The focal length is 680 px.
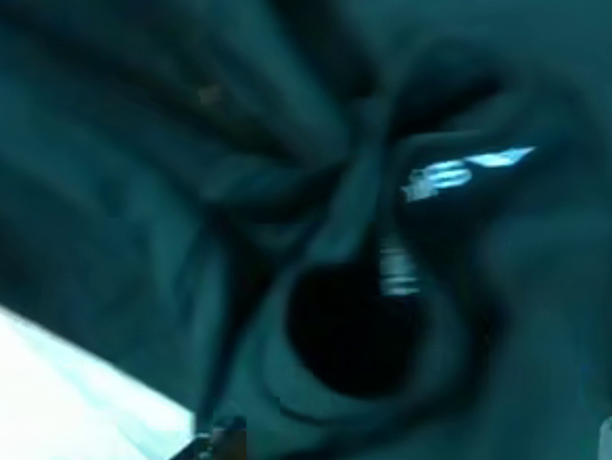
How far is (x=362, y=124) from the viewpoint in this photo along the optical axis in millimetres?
228

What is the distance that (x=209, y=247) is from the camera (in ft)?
0.834

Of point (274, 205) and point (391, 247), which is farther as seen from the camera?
point (274, 205)

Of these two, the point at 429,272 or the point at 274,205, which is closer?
the point at 429,272

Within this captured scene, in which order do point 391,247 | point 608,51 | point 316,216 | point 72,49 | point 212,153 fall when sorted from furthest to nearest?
point 72,49 → point 212,153 → point 316,216 → point 391,247 → point 608,51

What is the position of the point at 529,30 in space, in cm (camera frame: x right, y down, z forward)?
(7.1, -6.4, 20.5)

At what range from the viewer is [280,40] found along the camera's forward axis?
0.796 ft

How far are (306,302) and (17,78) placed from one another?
0.156 m

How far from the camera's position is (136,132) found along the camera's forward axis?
0.273 meters

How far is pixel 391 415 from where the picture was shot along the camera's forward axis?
0.211 metres

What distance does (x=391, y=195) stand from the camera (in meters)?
0.219

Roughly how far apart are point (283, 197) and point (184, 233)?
3.9cm

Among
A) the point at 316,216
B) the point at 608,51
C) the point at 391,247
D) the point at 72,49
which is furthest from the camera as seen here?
the point at 72,49

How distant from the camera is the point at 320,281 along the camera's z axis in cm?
22.7

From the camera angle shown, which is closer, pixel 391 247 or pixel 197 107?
pixel 391 247

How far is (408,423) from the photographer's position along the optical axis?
0.210 metres

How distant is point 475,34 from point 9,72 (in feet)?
0.622

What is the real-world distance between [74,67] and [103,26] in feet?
0.067

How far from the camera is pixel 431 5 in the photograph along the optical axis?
22.3cm

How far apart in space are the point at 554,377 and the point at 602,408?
1.6cm

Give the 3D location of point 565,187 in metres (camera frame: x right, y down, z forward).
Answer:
(0.080, -0.013, 0.199)

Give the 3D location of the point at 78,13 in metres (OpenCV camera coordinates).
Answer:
(-0.090, -0.088, 0.293)

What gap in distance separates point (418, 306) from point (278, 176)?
0.229 feet
